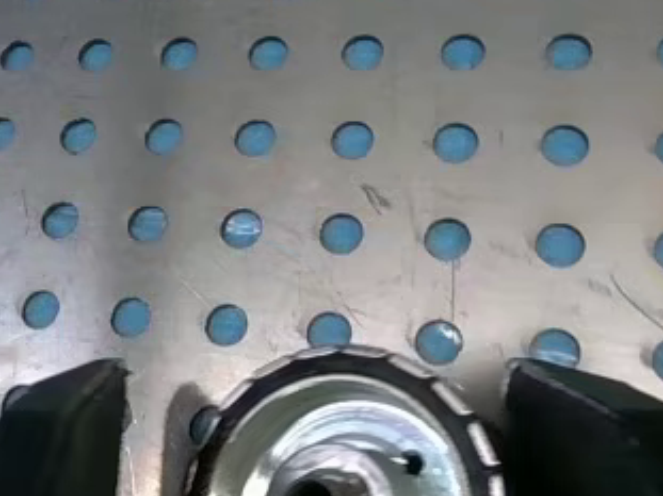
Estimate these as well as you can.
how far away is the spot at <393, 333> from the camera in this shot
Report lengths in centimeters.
12.2 centimeters

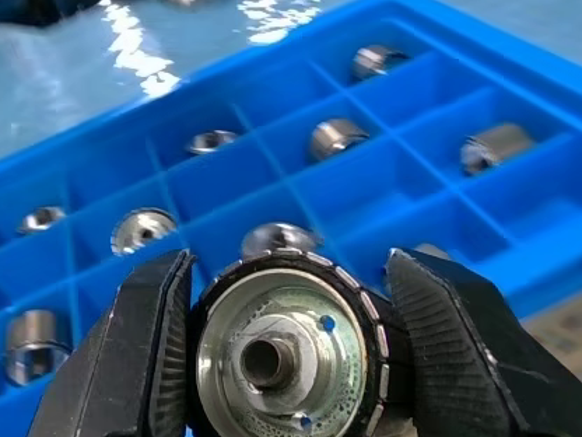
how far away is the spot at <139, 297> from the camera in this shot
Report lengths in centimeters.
7.8 centimeters

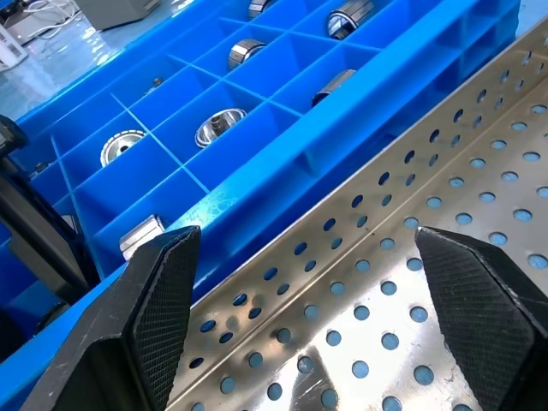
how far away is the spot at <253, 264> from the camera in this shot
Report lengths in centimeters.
12.2 centimeters

